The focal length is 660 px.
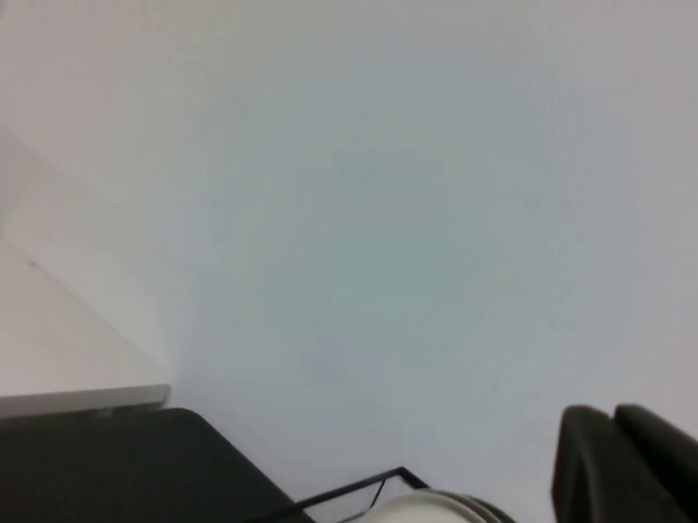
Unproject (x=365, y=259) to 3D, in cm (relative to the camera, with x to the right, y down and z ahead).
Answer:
(2.5, -2.1, 86.8)

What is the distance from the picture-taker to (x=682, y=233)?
0.66 m

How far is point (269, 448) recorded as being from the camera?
95.2 cm

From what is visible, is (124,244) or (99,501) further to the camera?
(124,244)

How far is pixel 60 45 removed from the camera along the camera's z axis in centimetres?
125.4

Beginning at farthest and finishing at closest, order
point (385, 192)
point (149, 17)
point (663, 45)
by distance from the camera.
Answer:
1. point (149, 17)
2. point (385, 192)
3. point (663, 45)

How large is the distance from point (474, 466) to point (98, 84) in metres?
0.92

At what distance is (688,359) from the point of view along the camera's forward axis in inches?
25.80

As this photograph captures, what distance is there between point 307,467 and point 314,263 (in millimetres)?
283

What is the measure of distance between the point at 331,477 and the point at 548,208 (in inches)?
17.80

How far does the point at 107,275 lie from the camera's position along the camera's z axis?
1172 mm

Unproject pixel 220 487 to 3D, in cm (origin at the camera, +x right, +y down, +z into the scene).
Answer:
(-14.8, 25.0, 78.2)

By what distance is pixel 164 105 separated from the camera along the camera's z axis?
1.09m

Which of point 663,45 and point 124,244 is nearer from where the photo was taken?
point 663,45

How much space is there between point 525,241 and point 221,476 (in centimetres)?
45.4

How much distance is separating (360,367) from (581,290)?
0.30 metres

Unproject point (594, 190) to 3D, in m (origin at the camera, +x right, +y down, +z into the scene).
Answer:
(0.263, -0.091, 0.706)

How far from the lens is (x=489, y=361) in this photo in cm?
77.1

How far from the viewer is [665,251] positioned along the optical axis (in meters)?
0.67

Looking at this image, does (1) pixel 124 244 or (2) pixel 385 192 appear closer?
(2) pixel 385 192

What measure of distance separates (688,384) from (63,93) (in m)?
1.14

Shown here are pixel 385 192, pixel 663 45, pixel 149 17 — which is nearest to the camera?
pixel 663 45

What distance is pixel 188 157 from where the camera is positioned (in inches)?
41.75
